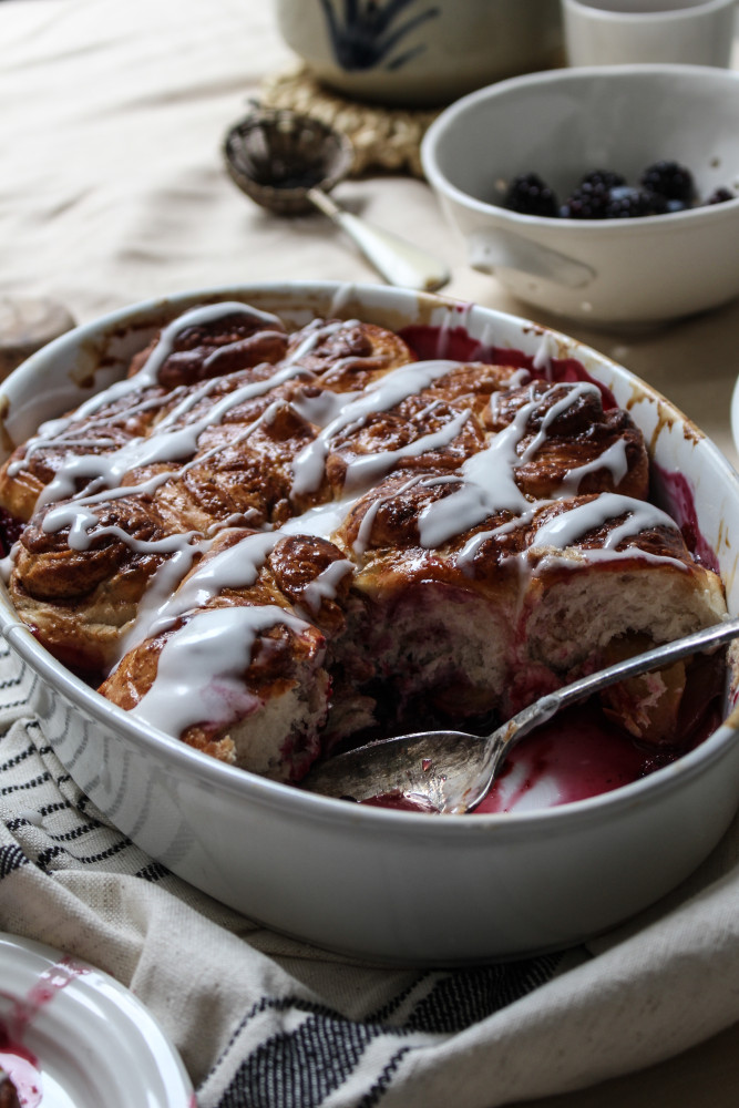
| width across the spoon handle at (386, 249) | 1.8cm |
